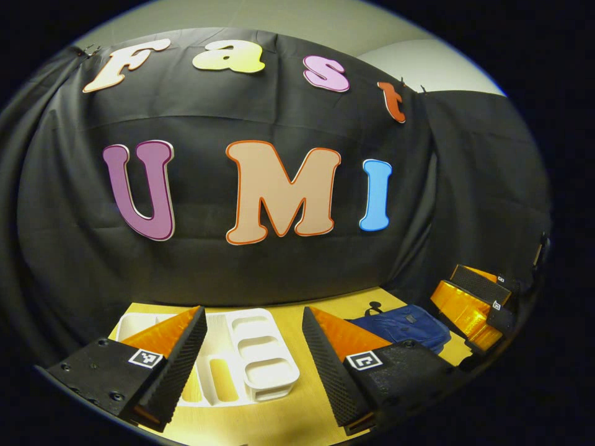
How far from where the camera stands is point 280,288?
623 mm

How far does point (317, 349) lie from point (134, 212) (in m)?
0.507

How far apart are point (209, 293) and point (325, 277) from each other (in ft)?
1.309

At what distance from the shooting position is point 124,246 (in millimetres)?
381

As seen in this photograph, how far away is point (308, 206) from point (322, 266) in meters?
0.246

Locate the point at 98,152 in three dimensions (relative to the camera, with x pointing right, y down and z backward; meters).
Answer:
(-0.481, -0.217, -0.273)

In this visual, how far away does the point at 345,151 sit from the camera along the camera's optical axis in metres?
0.551

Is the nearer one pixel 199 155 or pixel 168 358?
pixel 168 358

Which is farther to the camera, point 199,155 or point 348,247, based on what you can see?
point 348,247

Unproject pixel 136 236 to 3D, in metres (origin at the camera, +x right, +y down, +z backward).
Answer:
(-0.414, 0.039, -0.389)

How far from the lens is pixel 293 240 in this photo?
1.880 ft

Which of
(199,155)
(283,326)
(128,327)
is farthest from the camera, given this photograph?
(283,326)

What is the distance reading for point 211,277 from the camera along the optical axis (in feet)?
1.688

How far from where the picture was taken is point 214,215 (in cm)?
45.8

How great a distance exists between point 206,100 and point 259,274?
570mm

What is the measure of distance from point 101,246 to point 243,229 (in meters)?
0.426

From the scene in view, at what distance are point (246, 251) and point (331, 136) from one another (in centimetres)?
44.4

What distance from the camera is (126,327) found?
223 millimetres

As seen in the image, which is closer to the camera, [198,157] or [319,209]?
[198,157]

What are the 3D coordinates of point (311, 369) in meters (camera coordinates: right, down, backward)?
(0.062, 0.427, -0.383)

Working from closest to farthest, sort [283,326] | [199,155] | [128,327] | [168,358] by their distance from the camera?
1. [168,358]
2. [128,327]
3. [199,155]
4. [283,326]

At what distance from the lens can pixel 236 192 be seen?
1.508 feet

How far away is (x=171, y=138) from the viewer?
0.354 meters
